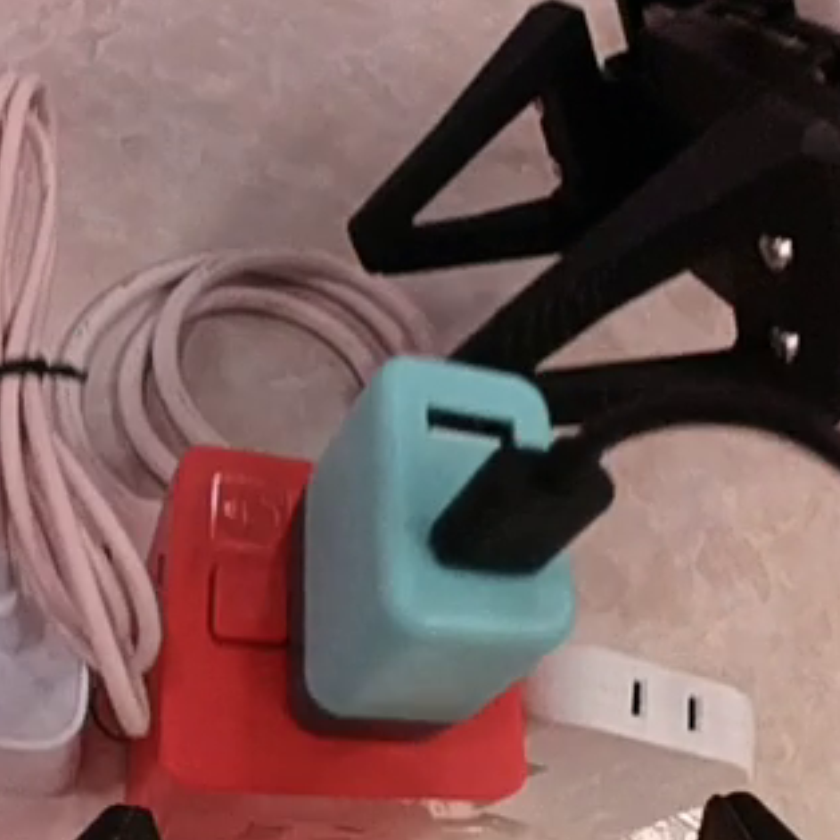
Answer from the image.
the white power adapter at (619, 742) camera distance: 15.9 centimeters
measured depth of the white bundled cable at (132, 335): 27.0 centimeters
